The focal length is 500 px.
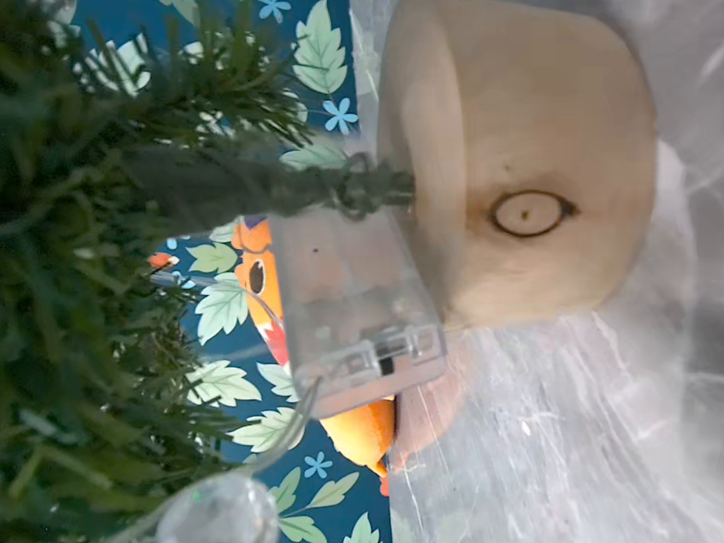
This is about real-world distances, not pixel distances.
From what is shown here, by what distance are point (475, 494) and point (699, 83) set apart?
20.2 cm

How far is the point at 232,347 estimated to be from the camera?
21.30 inches

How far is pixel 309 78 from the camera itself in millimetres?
531

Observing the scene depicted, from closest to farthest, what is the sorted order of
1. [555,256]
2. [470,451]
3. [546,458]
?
[555,256] < [546,458] < [470,451]

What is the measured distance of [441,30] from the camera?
0.108 metres

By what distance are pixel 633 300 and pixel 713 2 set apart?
63 millimetres

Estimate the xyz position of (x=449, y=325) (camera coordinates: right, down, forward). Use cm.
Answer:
(2.2, 1.2, 12.1)

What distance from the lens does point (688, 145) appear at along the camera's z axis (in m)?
0.096

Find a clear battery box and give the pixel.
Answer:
(359, 308)

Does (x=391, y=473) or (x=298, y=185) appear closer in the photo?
(x=298, y=185)

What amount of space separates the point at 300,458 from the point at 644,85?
1.700 feet

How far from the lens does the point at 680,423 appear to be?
0.100 meters

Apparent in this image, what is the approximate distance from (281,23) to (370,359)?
0.477 metres

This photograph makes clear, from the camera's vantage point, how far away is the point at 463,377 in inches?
9.49

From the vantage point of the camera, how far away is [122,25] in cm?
50.8

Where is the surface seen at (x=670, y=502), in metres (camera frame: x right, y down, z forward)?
(0.075, 0.053, 0.105)

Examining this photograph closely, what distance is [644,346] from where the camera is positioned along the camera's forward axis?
0.112m

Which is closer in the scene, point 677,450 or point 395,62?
point 677,450
